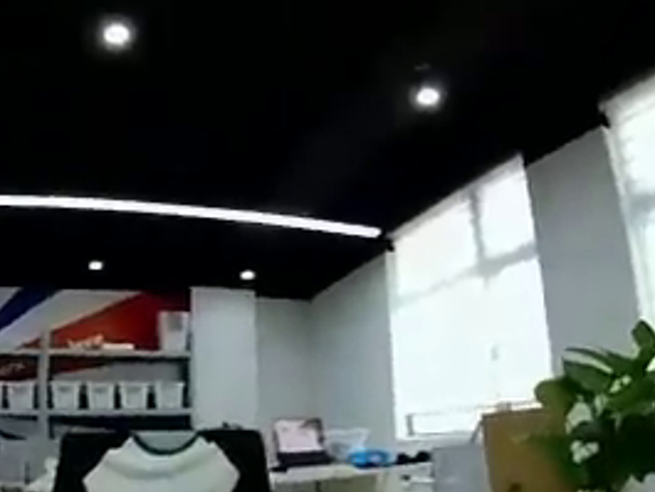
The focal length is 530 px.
viewer distance to the leafy potted plant at (643, 424) (meters) = 0.66
depth at the surface at (119, 206) (meters) = 3.45
point-to-point distance the surface at (460, 13)–the leafy potted plant at (643, 424) (meters) = 2.34
the surface at (112, 33)-the surface at (206, 342) closer to camera = surface at (112, 33)
line length the surface at (134, 416) to the surface at (119, 206) (meters) = 2.02
sensor-to-surface at (134, 416) distance (meters) = 4.32
